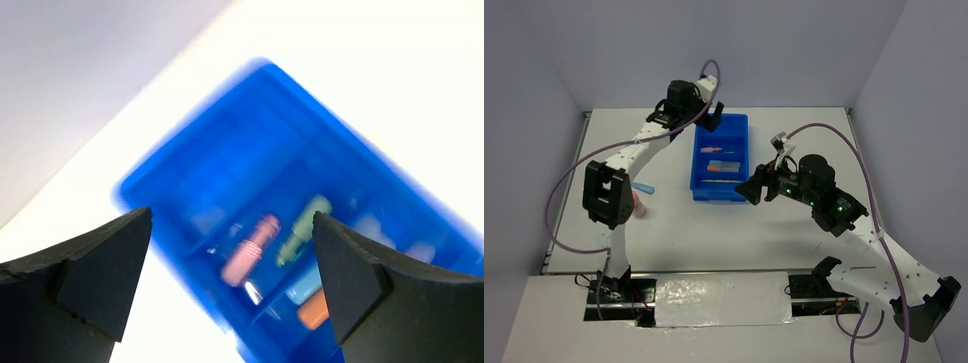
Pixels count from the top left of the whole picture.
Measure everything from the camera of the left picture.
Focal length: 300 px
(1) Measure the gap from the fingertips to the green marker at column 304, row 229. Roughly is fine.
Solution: Close to 187 mm.
